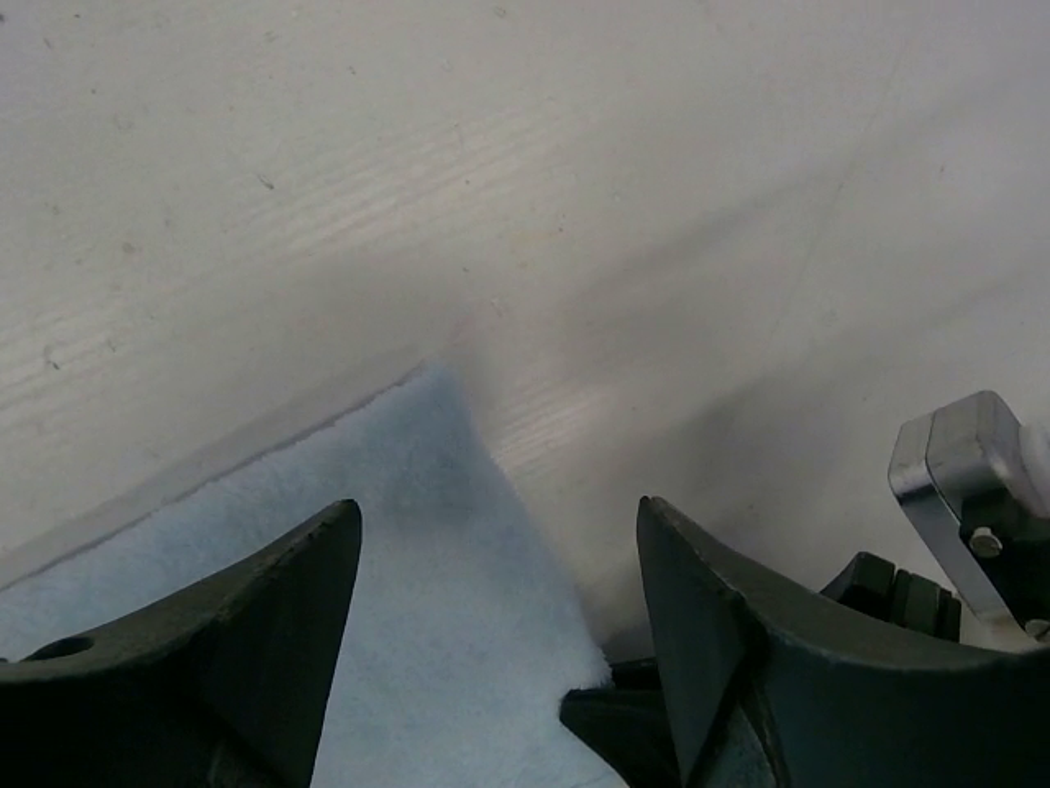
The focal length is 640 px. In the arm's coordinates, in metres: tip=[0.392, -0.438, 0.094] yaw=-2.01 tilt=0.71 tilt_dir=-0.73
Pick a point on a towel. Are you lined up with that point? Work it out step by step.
Towel: pixel (468, 641)
Going straight down, the gripper lands at: (455, 434)
Gap right in the picture: about 0.004 m
Gap up in the picture: about -0.079 m
Picture right, in the arm's axes = (cos(yaw), sin(yaw)) = (cos(-2.01), sin(-2.01)) = (-0.425, -0.905)
Picture up, in the arm's axes = (-sin(yaw), cos(yaw)) = (0.905, -0.425)
Move = gap right * picture right + gap up * picture up = 0.004 * (-0.425, -0.905) + (-0.079) * (0.905, -0.425) = (-0.073, 0.030) m
New position = tip + move = (0.392, -0.438) + (-0.073, 0.030) = (0.319, -0.408) m
Length of the move = sqrt((-0.073)^2 + 0.030^2) = 0.079 m
Lined up (within 0.02 m)? 0.079 >= 0.02, so no
